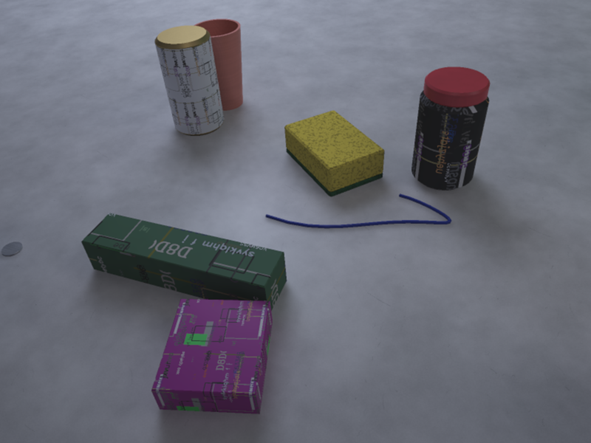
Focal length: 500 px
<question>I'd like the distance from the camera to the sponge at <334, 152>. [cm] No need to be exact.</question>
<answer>The sponge at <334, 152> sits about 54 centimetres away.</answer>
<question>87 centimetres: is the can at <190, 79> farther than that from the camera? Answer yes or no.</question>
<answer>No.</answer>
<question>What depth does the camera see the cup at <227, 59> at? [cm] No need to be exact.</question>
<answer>The cup at <227, 59> sits about 65 centimetres away.</answer>
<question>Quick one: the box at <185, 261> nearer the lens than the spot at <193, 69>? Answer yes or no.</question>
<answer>Yes.</answer>
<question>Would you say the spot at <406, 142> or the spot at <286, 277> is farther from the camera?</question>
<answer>I think the spot at <406, 142>.</answer>
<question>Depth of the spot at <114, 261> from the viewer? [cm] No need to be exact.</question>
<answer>It's roughly 46 centimetres from the lens.</answer>
